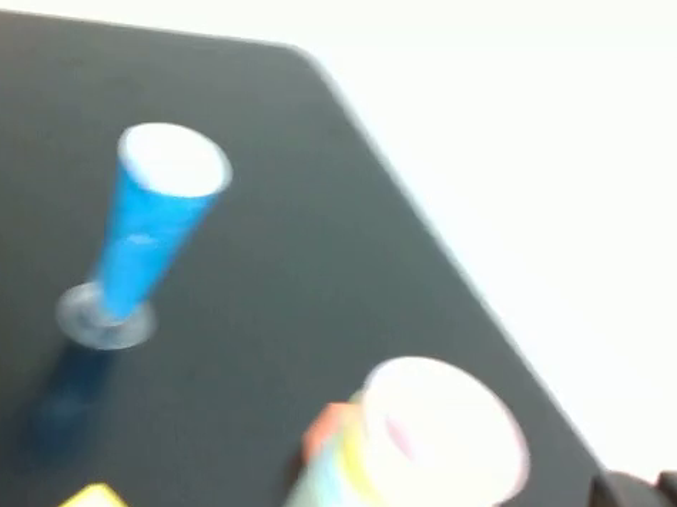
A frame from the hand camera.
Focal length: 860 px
[request] Pixel (44, 154) — depth?
[reply] 55.6 cm
[request] What's the depth to pixel (562, 376)?
[reply] 66.7 cm
[request] What is the distance between the camera and pixel (606, 278)?
[reply] 63.5 cm
